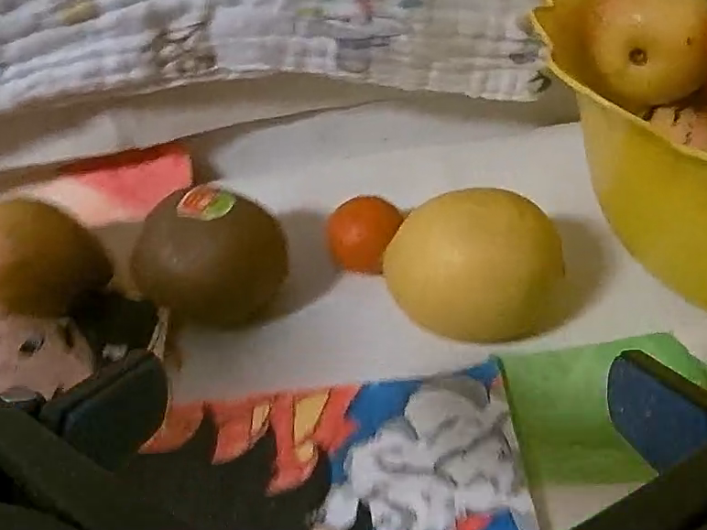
If the photo were rotated 90 degrees counterclockwise, would the large brown oval fruit at (208, 256) appear below or above the small orange at (361, 227)?
Answer:
Below.
If the robot grabbed at the view's centre and missed the yellow fruit at (473, 265), on which side of the yellow fruit at (473, 265) did that attempt land, right or left?
Answer:
Left.
To bring the large brown oval fruit at (208, 256) into the middle of the view after focusing on the small orange at (361, 227), should I tell the operator to pan left or right?
Answer:
Left.
Pushing it toward the image centre, which direction does the yellow fruit at (473, 265) go: right or left?
Answer:
Left.
